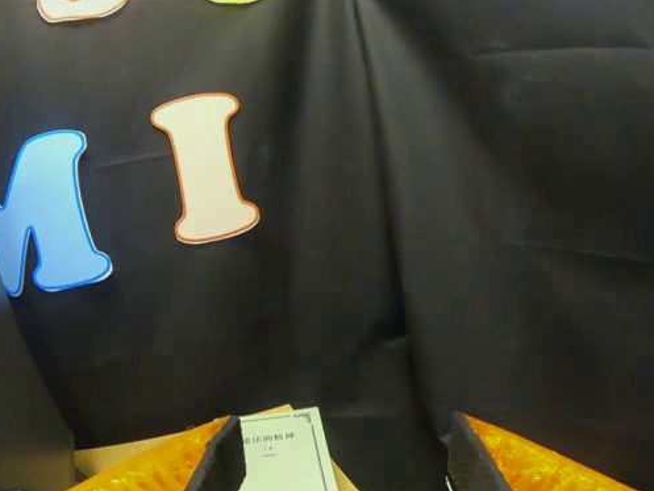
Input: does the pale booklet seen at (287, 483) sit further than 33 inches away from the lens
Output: no
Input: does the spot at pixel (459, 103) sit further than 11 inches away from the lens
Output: yes
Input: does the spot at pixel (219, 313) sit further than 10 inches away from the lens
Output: yes
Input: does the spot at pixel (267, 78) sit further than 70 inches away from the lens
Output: no
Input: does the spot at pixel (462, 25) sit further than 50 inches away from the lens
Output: no
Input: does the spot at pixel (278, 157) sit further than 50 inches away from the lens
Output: no
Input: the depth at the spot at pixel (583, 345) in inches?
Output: 21.7
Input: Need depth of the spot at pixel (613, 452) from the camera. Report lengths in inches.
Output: 20.0
